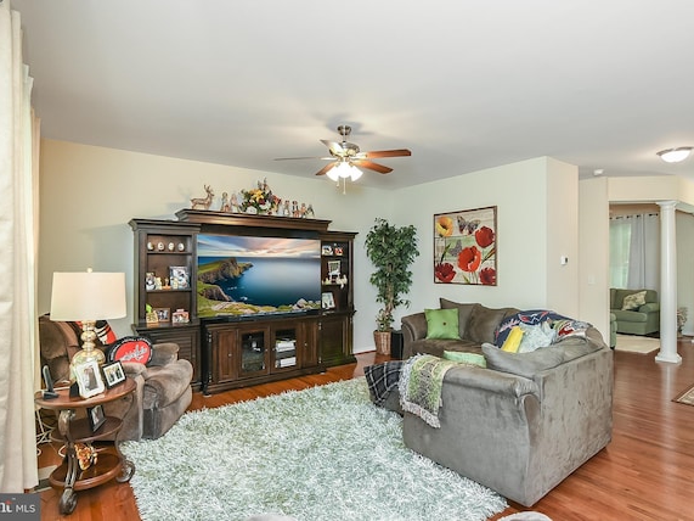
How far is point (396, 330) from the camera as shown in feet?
21.6

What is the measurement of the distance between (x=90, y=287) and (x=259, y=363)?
8.81 ft

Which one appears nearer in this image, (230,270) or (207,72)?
(207,72)

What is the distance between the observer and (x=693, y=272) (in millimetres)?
8093

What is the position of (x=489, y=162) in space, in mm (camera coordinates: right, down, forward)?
(1715, -1180, 5019)

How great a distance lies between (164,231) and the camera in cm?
445

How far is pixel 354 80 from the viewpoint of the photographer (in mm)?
2785

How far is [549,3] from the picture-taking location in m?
1.96

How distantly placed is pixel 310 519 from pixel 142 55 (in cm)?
282

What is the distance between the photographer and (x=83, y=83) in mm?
2840

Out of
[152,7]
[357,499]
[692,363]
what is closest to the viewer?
[152,7]

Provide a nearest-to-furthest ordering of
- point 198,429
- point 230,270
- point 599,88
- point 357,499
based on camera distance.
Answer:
point 357,499
point 599,88
point 198,429
point 230,270

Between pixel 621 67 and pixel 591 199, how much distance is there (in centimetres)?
391

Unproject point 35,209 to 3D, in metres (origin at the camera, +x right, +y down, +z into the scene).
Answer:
(-2.25, -0.37, 3.00)

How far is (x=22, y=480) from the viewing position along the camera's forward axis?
1.86m

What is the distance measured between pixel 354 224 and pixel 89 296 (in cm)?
442

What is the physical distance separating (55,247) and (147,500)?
294 cm

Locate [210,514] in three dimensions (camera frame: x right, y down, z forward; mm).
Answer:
(-754, 1403, 2298)

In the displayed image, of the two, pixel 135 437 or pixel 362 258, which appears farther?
pixel 362 258

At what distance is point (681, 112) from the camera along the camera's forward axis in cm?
336

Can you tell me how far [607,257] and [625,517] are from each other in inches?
173

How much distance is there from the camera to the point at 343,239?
5965mm

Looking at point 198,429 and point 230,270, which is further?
point 230,270
